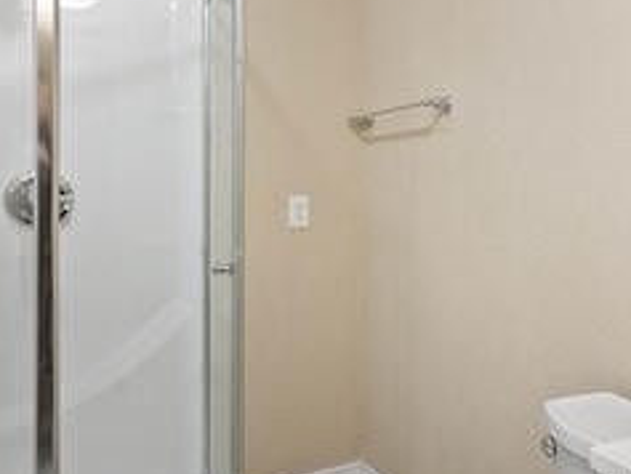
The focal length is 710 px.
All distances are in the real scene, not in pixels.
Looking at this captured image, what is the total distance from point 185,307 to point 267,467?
2.47 ft

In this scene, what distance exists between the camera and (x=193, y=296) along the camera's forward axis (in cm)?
252

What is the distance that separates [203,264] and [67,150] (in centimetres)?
53

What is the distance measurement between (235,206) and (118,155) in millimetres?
373

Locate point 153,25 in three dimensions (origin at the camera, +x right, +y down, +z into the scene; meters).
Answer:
(-0.47, -0.67, 2.39)

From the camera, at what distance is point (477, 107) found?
2.08 m

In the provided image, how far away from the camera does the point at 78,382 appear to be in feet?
7.69

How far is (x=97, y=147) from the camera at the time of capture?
2367mm

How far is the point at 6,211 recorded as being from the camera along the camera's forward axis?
7.55ft

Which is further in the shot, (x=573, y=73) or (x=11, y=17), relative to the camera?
(x=11, y=17)

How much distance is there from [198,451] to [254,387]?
1.09 feet

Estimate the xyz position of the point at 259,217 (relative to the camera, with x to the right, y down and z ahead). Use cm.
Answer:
(-18, -8, 278)

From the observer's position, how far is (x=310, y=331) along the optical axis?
114 inches

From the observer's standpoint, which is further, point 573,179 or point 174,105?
point 174,105

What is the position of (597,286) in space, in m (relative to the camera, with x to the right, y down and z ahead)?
(0.67, 0.12, 1.60)

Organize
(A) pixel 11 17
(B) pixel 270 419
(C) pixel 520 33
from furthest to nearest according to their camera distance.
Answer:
(B) pixel 270 419 > (A) pixel 11 17 > (C) pixel 520 33

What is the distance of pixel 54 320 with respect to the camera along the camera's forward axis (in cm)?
176

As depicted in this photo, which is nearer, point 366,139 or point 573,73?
point 573,73

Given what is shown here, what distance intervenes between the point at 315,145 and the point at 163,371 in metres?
0.97

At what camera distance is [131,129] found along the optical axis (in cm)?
242

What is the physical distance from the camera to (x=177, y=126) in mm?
2461

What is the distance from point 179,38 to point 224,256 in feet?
2.33

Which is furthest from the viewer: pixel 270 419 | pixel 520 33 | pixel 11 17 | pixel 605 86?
pixel 270 419
